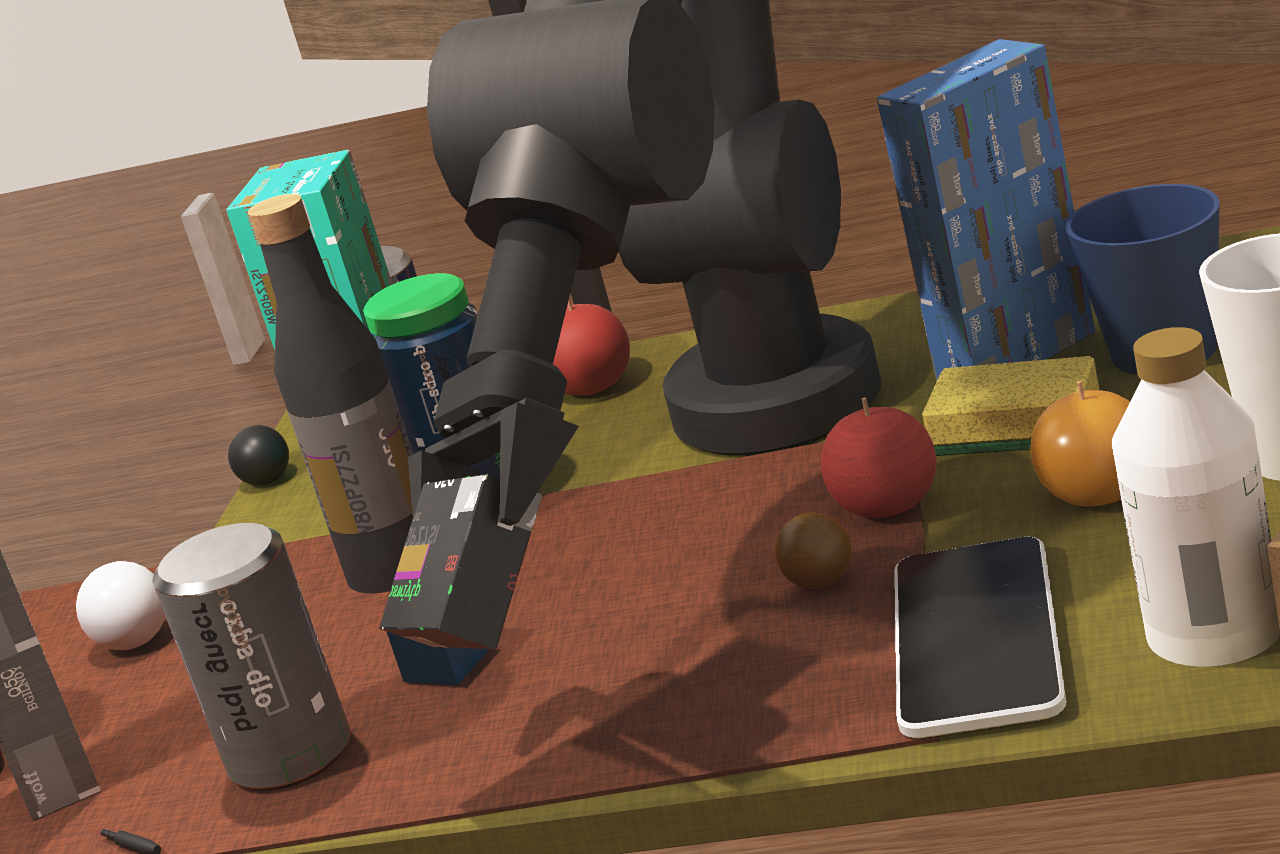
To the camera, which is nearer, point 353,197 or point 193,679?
point 193,679

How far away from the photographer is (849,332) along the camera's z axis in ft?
4.50

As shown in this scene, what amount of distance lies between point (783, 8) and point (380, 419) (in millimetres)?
4224

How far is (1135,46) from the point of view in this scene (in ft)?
15.51

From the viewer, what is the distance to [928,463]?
1.20 meters

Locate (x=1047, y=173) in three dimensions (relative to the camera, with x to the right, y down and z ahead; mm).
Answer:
(241, -150, 1316)

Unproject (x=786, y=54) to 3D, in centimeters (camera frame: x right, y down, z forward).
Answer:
(35.4, -90.1, 538.9)

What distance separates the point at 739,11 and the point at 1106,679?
46.2 cm

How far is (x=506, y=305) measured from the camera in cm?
105.0

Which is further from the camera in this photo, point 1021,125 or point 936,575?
point 1021,125

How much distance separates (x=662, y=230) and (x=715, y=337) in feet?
0.26

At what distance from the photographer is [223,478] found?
3.93 meters

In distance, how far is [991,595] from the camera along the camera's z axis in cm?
110.0

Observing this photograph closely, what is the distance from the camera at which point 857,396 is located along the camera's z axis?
52.54 inches

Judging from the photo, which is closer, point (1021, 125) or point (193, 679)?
point (193, 679)

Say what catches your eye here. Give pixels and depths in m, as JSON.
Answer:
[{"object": "can", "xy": [252, 655], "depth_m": 1.082}, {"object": "ball", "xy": [258, 455], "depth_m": 1.450}]

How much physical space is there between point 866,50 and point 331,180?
13.107 feet

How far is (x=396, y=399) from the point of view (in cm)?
130.9
